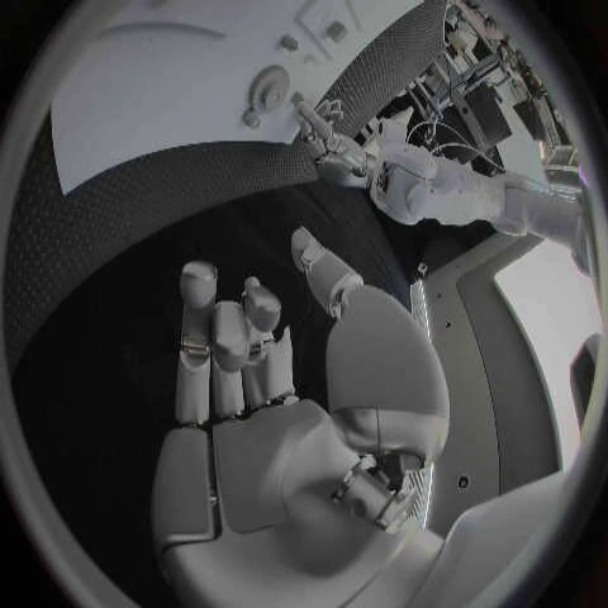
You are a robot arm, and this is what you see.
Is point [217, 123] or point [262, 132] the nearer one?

point [217, 123]

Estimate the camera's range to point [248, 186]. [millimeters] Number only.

346

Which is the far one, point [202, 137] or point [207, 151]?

point [207, 151]

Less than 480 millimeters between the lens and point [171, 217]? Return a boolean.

True

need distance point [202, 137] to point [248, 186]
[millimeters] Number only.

200

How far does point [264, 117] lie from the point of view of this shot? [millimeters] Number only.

199

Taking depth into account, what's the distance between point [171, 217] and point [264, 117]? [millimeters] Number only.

194

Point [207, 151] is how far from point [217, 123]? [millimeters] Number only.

38

